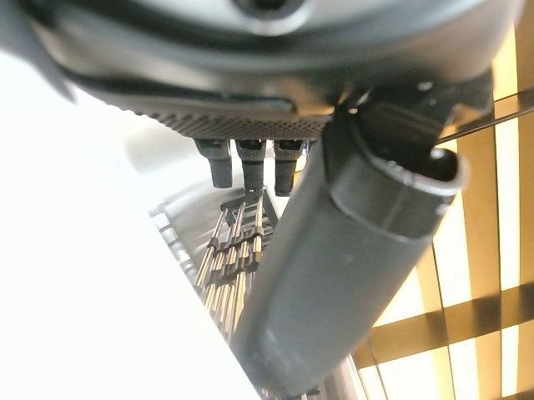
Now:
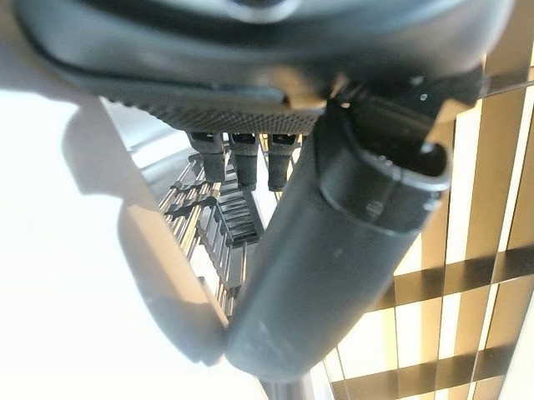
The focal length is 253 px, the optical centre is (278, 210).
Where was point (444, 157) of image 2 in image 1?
on the gripper
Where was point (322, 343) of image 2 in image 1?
on the gripper
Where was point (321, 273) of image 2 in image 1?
moved
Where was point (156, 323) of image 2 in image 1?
out of view
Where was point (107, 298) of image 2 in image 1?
out of view
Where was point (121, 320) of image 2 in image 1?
out of view
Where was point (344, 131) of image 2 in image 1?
on the gripper
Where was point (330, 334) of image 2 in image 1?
on the gripper
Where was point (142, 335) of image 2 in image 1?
out of view
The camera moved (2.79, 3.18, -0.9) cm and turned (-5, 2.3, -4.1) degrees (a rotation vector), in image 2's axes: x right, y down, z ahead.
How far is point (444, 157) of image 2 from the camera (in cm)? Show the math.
In image 1: it moves with the camera, so can't triangulate
Depth by eye ≈ 5.7 cm
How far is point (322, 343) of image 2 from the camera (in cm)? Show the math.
In image 1: it moves with the camera, so can't triangulate
Depth by eye ≈ 7.9 cm
